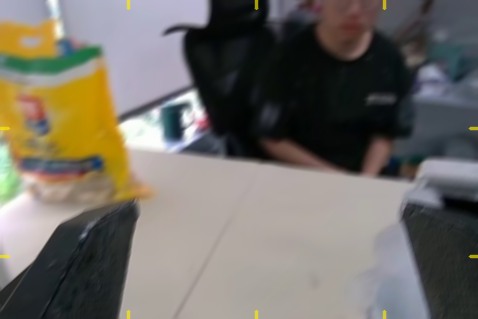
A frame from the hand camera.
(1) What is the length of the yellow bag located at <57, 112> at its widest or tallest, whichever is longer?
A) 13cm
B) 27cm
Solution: B)
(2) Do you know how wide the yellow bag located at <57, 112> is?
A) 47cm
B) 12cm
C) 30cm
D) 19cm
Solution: D)
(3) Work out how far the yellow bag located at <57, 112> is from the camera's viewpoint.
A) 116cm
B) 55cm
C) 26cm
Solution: B)
